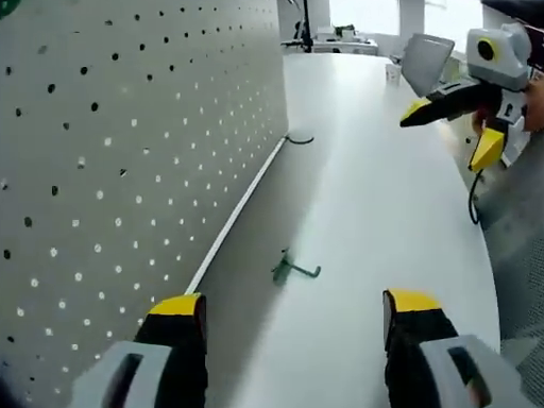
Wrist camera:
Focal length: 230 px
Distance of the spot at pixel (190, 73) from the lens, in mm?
171
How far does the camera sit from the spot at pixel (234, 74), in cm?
23.3
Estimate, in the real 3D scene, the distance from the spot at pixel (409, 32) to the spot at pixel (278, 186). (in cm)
597.4
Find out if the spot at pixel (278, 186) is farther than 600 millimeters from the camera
no
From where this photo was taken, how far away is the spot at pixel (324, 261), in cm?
23.9
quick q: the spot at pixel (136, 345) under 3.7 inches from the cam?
yes
